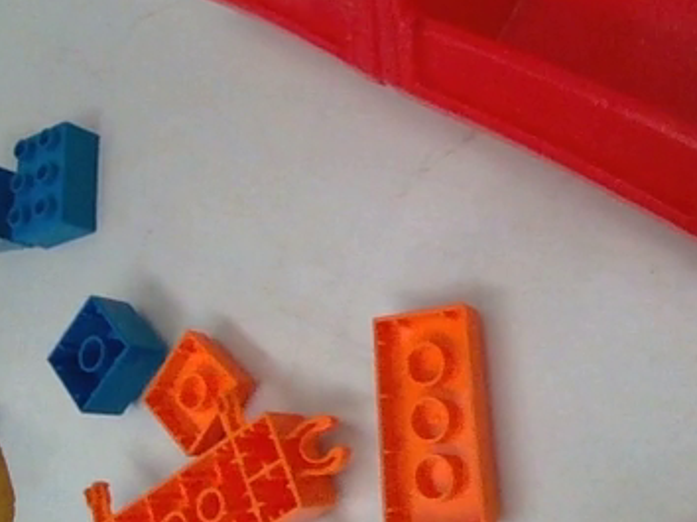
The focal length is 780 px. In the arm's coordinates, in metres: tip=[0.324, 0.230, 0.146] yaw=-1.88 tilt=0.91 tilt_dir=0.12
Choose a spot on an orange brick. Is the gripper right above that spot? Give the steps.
Orange brick: at (440, 493)
Where the gripper would land: (630, 477)
Gap right in the image ≈ -0.053 m
Gap up in the image ≈ -0.004 m
Image right, in the arm's axes = (cos(yaw), sin(yaw)) = (cos(-1.88), sin(-1.88)) = (-0.304, -0.953)
Image up, in the arm's axes = (-sin(yaw), cos(yaw)) = (0.953, -0.304)
Move = gap right × image right + gap up × image up = -0.053 × (-0.304, -0.953) + (-0.004) × (0.953, -0.304) = (0.012, 0.052) m
New position = tip + move = (0.324, 0.230) + (0.012, 0.052) = (0.336, 0.282) m
Distance to move = √(0.012² + 0.052²) = 0.053 m
Lined up (within 0.02 m)? 0.053 ≥ 0.02, so no
